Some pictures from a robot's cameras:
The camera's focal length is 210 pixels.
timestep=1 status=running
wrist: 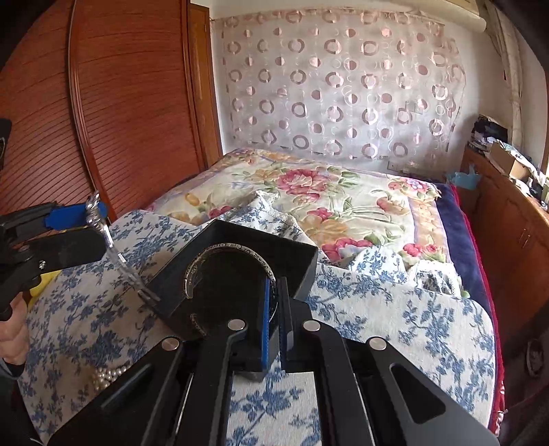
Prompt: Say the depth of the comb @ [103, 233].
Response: 3.4 in

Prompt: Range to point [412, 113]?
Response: 51.0 in

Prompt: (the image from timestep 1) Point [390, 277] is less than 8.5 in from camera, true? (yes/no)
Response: no

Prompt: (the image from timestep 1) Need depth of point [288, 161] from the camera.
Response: 50.4 in

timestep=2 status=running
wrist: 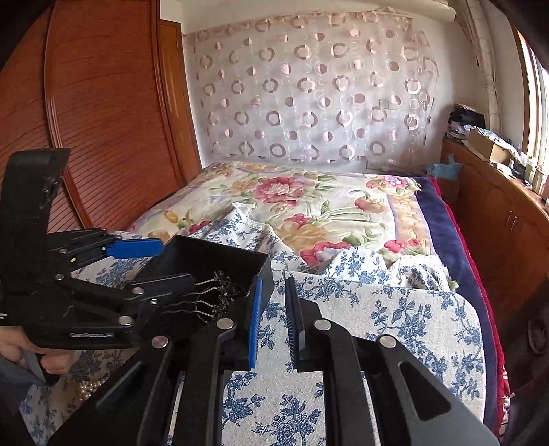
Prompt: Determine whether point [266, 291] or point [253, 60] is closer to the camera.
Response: point [266, 291]

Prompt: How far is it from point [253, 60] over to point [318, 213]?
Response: 63.8 in

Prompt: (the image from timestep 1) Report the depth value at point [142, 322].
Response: 7.7 in

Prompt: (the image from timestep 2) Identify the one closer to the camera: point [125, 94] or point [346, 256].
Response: point [346, 256]

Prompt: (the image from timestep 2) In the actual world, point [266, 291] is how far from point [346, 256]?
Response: 14.7 in

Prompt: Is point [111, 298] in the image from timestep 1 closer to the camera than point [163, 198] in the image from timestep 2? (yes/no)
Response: yes

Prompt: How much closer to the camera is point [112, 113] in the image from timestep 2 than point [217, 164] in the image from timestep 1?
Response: 21.8 in

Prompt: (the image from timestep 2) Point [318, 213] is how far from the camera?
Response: 34.7 in

